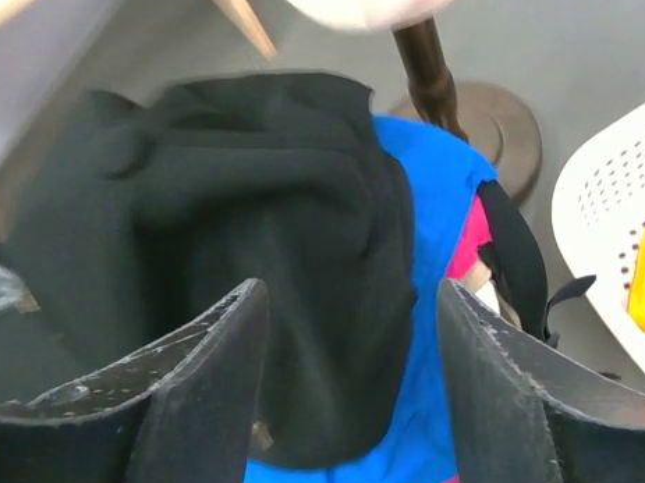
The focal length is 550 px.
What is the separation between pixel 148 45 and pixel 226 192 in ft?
2.188

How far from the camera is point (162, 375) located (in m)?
0.085

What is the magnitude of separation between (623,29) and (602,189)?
21.3cm

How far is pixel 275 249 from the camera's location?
0.172m

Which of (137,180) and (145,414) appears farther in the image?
(137,180)

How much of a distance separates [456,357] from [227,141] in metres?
0.098

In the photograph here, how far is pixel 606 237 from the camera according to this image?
391 millimetres

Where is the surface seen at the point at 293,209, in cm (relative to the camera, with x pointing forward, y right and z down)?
(17.2, -0.9, -1.0)

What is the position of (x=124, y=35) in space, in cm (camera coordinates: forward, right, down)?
(78.0, -28.0, -29.3)

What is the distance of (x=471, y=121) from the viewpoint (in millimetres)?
462

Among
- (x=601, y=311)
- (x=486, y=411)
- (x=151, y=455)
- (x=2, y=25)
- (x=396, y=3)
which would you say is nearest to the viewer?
(x=151, y=455)

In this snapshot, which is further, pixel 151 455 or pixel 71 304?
pixel 71 304

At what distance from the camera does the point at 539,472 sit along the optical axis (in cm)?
6.2

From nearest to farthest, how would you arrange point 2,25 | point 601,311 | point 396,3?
point 396,3 < point 601,311 < point 2,25

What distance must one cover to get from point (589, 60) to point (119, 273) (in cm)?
47.1

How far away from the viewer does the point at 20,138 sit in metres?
0.751

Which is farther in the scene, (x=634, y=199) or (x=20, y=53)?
(x=20, y=53)

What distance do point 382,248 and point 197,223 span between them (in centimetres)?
6.1

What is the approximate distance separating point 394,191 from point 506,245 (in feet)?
0.239

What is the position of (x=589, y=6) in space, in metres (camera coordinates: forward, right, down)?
(0.505, 0.263, -0.231)

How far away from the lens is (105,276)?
167 mm

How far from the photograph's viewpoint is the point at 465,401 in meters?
0.104

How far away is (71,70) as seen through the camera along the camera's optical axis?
0.785 meters
